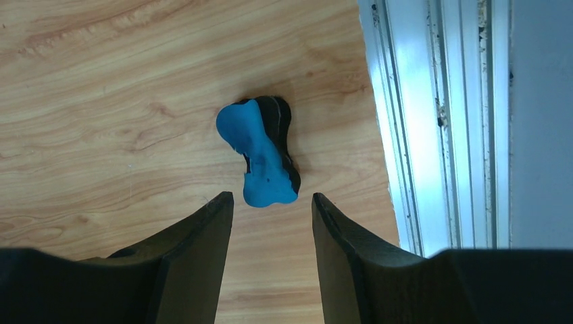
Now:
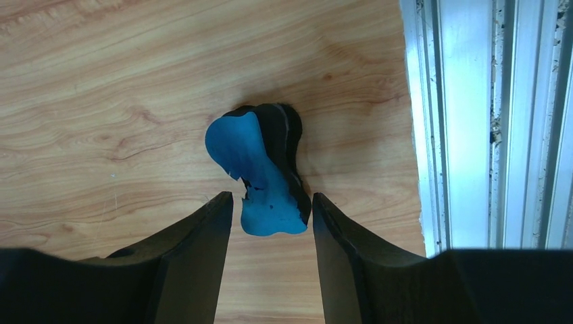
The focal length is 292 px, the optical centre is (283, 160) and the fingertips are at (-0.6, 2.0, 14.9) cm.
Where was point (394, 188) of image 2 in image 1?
[366, 163]
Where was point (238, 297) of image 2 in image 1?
[237, 275]
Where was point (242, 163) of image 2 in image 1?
[245, 143]
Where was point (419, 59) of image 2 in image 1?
[379, 62]
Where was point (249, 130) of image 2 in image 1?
[251, 115]
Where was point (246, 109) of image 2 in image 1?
[247, 99]
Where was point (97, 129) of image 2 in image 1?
[119, 125]
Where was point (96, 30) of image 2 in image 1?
[126, 42]
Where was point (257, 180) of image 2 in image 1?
[256, 157]
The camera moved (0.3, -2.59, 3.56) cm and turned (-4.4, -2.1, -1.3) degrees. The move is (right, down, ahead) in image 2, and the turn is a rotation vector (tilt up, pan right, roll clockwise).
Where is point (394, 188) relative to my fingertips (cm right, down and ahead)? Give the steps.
In image 1: (366, 163)
Lens distortion: small
With the camera's turn undone = (366, 163) rotated by (4.4, 2.1, 1.3) degrees = (378, 142)
Disparity in y = 142 - 188 = -46 px
Pixels from centre = 142 - 160 = -18 px
Depth = (focal length * move down - pixels from centre * move ahead) / disparity = (292 * (-2.59) - (-18) * 3.56) / (-46) = (-756.28 - (-64.08)) / (-46) = -692.2 / (-46) = 15.0 cm
Right of the camera = (x - centre x) * depth / focal length = (394 - 283) * 15.0 / 292 = 5.7 cm
Down from the camera = (y - centre y) * depth / focal length = (188 - 160) * 15.0 / 292 = 1.4 cm
From the fingertips = (right, down, depth) - fingertips = (5.7, 1.4, 15.0) - (-0.6, 2.0, 14.9) = (6.3, -0.6, 0.1) cm
Between the fingers? no
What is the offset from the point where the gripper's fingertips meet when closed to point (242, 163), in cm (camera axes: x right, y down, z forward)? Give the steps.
In image 1: (245, 143)
Lens distortion: small
With the camera's turn undone = (245, 143) rotated by (4.4, 2.1, 1.3) degrees = (256, 120)
Disparity in y = 120 - 163 = -43 px
Pixels from centre = 120 - 160 = -40 px
Depth = (focal length * move down - pixels from centre * move ahead) / disparity = (292 * (-2.59) - (-40) * 3.56) / (-43) = (-756.28 - (-142.4)) / (-43) = -613.88 / (-43) = 14.3 cm
Right of the camera = (x - centre x) * depth / focal length = (242 - 283) * 14.3 / 292 = -2.0 cm
Down from the camera = (y - centre y) * depth / focal length = (163 - 160) * 14.3 / 292 = 0.1 cm
From the fingertips = (right, down, depth) - fingertips = (-2.0, 0.1, 14.3) - (-0.6, 2.0, 14.9) = (-1.4, -1.9, -0.6) cm
Between the fingers? maybe
